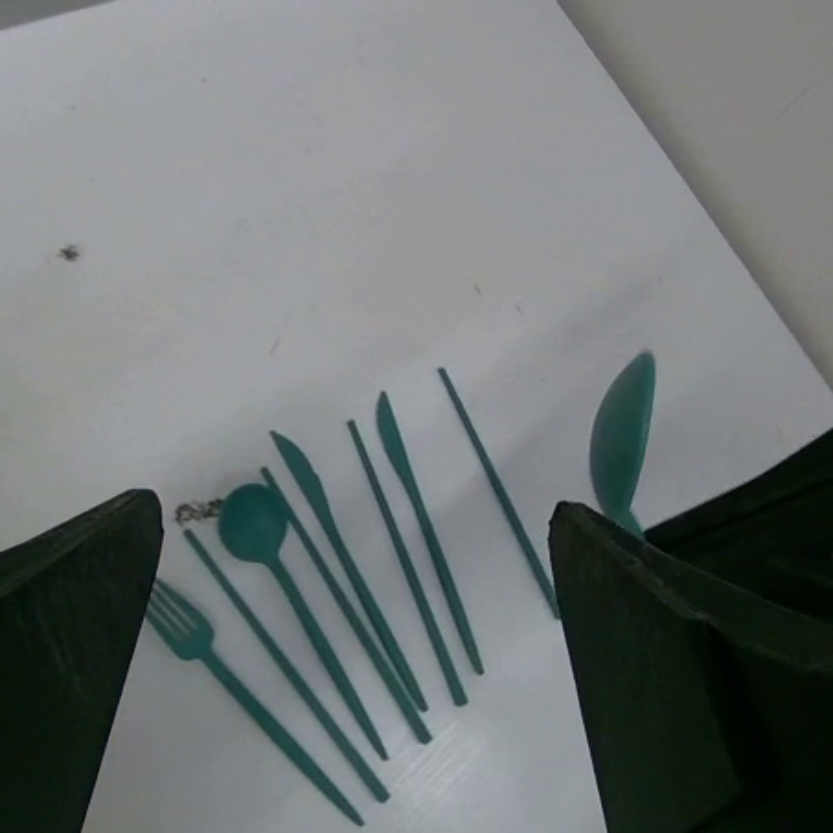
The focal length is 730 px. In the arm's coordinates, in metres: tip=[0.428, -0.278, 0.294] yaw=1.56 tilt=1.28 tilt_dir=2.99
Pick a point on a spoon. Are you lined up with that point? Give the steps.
Spoon: pixel (252, 523)
Spot straight below the gripper: (159, 624)
Offset right in the picture ≈ 0.044 m
Offset up in the picture ≈ 0.056 m
Picture right, in the arm's axes = (cos(yaw), sin(yaw)) = (cos(1.56), sin(1.56)) = (0.011, 1.000)
Picture up, in the arm's axes = (-sin(yaw), cos(yaw)) = (-1.000, 0.011)
Move = offset right × picture right + offset up × picture up = 0.044 × (0.011, 1.000) + 0.056 × (-1.000, 0.011) = (-0.056, 0.045) m
Target = tip + move = (0.428, -0.278) + (-0.056, 0.045) = (0.372, -0.233) m
Distance to move = √((-0.056)² + 0.045²) = 0.072 m
Lined up (within 0.02 m)? 0.072 ≥ 0.02, so no
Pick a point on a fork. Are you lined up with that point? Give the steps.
Fork: pixel (173, 616)
Spot straight below the gripper: (159, 624)
Offset right in the picture ≈ 0.007 m
Offset up in the picture ≈ 0.004 m
Picture right, in the arm's axes = (cos(yaw), sin(yaw)) = (cos(1.56), sin(1.56)) = (0.011, 1.000)
Picture up, in the arm's axes = (-sin(yaw), cos(yaw)) = (-1.000, 0.011)
Move = offset right × picture right + offset up × picture up = 0.007 × (0.011, 1.000) + 0.004 × (-1.000, 0.011) = (-0.004, 0.007) m
Target = tip + move = (0.428, -0.278) + (-0.004, 0.007) = (0.424, -0.271) m
Distance to move = √((-0.004)² + 0.007²) = 0.008 m
Lined up (within 0.02 m)? 0.008 < 0.02, so yes
